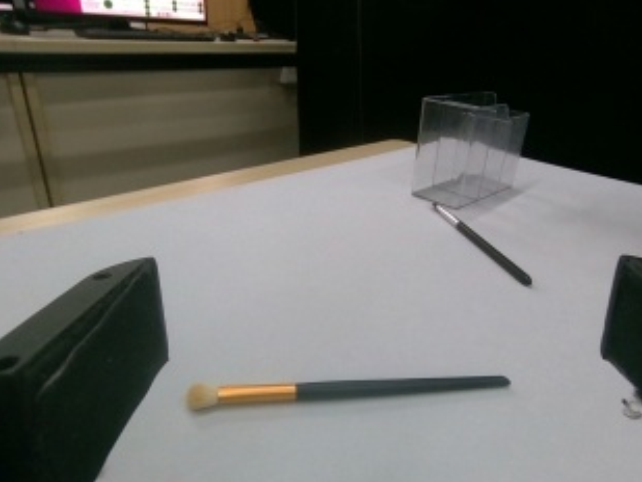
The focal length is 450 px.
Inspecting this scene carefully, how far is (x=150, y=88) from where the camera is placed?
148.8cm

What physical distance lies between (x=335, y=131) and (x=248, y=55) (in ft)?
1.23

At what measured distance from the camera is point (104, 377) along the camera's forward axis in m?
0.07

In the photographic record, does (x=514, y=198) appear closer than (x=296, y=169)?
Yes

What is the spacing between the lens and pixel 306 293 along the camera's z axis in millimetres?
301

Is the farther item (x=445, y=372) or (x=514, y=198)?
(x=514, y=198)

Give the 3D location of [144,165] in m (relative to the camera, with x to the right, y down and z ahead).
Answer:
(-0.605, -0.260, 1.574)

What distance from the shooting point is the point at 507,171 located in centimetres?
49.0

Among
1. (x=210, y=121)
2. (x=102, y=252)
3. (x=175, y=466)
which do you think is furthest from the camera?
(x=210, y=121)

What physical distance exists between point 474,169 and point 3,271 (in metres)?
0.40

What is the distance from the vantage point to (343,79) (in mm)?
1417

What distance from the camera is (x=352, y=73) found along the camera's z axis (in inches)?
55.12

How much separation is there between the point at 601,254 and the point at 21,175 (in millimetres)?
1466

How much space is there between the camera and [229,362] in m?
0.24

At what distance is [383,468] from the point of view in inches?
7.22

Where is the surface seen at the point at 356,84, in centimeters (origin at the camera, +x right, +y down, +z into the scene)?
(11.2, -49.1, 141.1)

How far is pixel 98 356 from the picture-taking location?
6.6 cm

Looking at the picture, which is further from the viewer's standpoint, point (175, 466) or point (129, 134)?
point (129, 134)

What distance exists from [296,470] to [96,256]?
230 millimetres

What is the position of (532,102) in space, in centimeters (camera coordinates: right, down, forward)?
(49.0, -31.9, 102.0)

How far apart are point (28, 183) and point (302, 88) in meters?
0.86

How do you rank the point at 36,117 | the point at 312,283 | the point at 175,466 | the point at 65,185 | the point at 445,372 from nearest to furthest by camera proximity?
the point at 175,466 < the point at 445,372 < the point at 312,283 < the point at 36,117 < the point at 65,185

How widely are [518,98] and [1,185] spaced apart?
1400 mm
